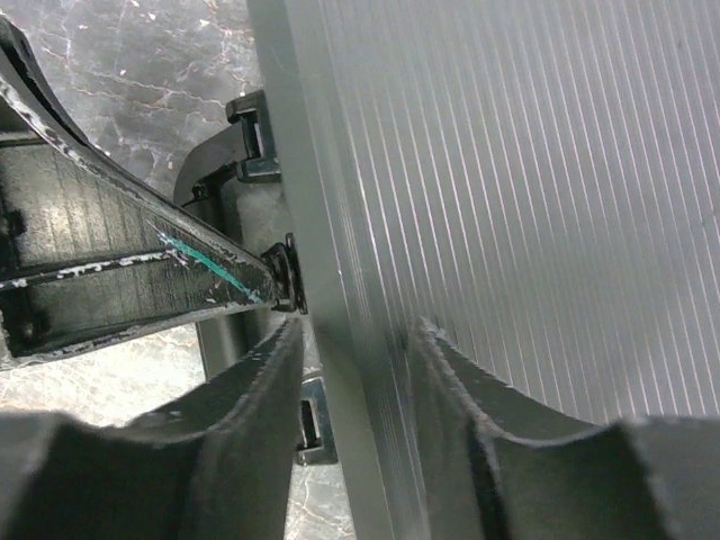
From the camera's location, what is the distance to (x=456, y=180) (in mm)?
157

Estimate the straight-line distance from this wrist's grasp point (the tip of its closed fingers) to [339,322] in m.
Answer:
0.006

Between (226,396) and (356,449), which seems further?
(356,449)

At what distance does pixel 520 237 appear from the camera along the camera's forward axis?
159 mm

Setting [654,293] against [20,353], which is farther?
[654,293]

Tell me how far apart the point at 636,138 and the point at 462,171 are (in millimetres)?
63

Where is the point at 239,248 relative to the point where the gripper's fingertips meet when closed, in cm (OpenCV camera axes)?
(-4.0, -2.5, 1.8)

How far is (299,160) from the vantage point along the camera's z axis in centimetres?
15.5

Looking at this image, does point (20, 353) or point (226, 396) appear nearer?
point (226, 396)

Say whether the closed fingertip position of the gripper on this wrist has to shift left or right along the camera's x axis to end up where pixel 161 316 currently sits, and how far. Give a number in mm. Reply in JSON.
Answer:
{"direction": "left", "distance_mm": 63}

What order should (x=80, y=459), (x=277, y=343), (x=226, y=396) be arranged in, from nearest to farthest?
1. (x=80, y=459)
2. (x=226, y=396)
3. (x=277, y=343)

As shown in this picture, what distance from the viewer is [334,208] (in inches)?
5.99

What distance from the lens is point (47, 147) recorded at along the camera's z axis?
5.41 inches

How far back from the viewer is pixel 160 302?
0.16 metres

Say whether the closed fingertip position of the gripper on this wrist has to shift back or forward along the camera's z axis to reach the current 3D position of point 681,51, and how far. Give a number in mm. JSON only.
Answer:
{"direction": "forward", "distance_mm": 19}

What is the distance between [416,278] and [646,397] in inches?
3.45

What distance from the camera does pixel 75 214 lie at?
0.14 metres

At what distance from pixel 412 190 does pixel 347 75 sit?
0.138 feet

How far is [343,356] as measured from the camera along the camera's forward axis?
0.15m

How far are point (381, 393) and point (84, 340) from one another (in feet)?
0.30

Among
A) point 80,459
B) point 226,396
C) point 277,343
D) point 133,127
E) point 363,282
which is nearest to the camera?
point 80,459

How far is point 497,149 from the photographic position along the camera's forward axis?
16.0 cm

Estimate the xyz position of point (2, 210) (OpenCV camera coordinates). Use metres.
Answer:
(-0.100, -0.017, 0.136)

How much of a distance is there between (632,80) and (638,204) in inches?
1.69

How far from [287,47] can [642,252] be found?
13.5 cm

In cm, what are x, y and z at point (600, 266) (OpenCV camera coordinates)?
(8.0, -0.1, 16.1)

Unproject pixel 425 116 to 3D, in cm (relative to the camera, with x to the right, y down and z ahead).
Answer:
(2.1, -5.0, 15.7)
